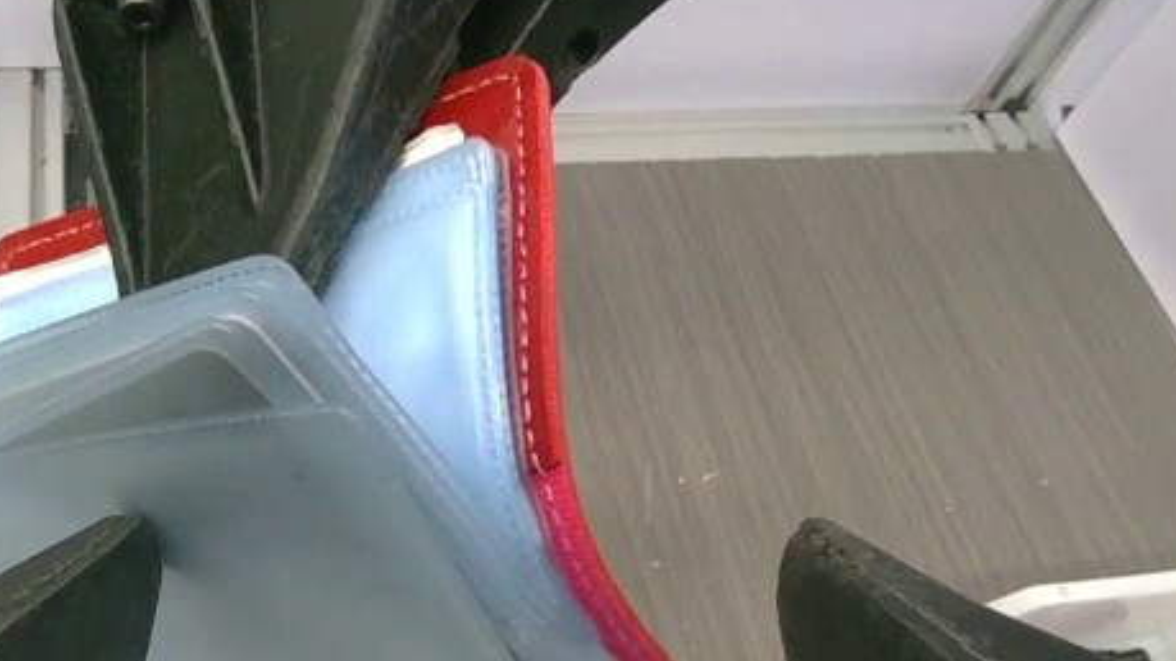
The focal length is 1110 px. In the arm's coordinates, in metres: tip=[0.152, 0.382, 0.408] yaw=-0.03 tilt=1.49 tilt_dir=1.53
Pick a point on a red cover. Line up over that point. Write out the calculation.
Red cover: at (490, 101)
Spot straight below the gripper: (458, 542)
Error right in the image: about -0.002 m
Error up in the image: about 0.046 m
Image right, in the arm's axes = (cos(yaw), sin(yaw)) = (cos(-0.03), sin(-0.03)) = (1.000, -0.030)
Image up, in the arm's axes = (-sin(yaw), cos(yaw)) = (0.030, 1.000)
Move = error right * image right + error up * image up = -0.002 * (1.000, -0.030) + 0.046 * (0.030, 1.000) = (-0.001, 0.046) m
New position = tip + move = (0.152, 0.382) + (-0.001, 0.046) = (0.151, 0.428) m
Distance to move = sqrt((-0.001)^2 + 0.046^2) = 0.046 m
Lined up before moving (within 0.02 m)? 0.046 >= 0.02, so no
